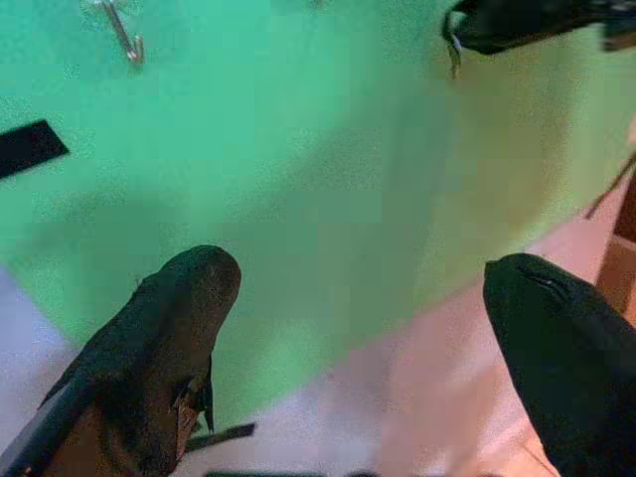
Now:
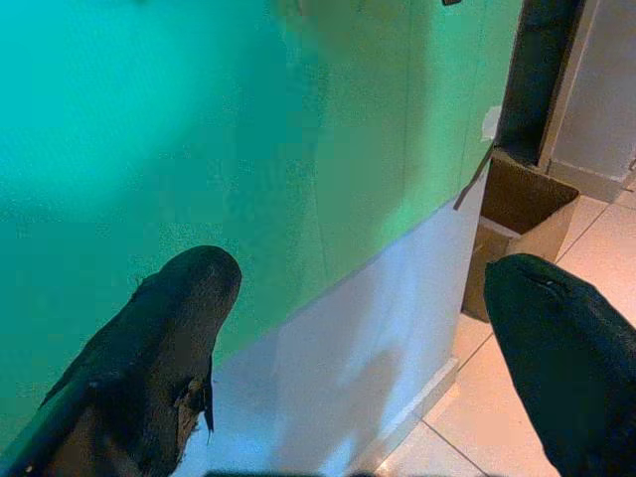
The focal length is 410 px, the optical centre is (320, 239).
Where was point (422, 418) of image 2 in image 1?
[524, 445]
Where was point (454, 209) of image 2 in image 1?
[586, 218]
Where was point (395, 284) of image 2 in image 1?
hidden
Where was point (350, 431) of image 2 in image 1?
[448, 446]
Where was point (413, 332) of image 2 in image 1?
hidden
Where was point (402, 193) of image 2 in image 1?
[534, 202]
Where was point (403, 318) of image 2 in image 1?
hidden
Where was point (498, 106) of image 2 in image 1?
out of view
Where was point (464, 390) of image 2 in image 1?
hidden
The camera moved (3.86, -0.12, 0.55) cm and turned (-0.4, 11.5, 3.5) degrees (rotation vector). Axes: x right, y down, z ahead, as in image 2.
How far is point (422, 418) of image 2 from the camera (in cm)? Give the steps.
Same point in image 1: (524, 445)
Lens distortion: small
Corrected for the turn = (524, 445) rotated by (0.4, -11.5, -3.5) degrees = (440, 417)
Disparity in x = 440 - 422 = 18 px
Pixels from centre = 440 - 320 = 120 px
Depth = (focal length * move right - pixels from centre * move ahead) / disparity = (410 * 3.86 - 120 * 0.55) / 18 = (1582.6 - 66) / 18 = 1516.6 / 18 = 84.3 cm
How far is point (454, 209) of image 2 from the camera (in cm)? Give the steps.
Same point in image 1: (586, 218)
Lens distortion: small
Corrected for the turn = (586, 218) rotated by (0.4, -11.5, -3.5) degrees = (480, 205)
Disparity in x = 480 - 454 = 26 px
Pixels from centre = 480 - 320 = 160 px
Depth = (focal length * move right - pixels from centre * move ahead) / disparity = (410 * 3.86 - 160 * 0.55) / 26 = (1582.6 - 88) / 26 = 1494.6 / 26 = 57.5 cm
